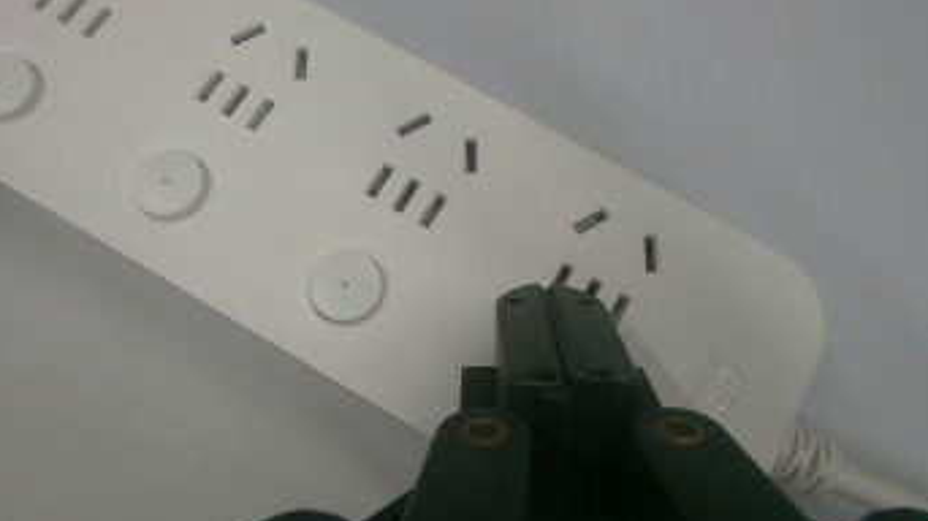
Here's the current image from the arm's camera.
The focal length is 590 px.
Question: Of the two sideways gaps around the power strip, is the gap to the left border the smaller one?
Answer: yes

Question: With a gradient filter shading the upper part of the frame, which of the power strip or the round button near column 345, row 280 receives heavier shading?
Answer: the power strip

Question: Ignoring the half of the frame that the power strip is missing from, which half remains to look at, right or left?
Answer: left

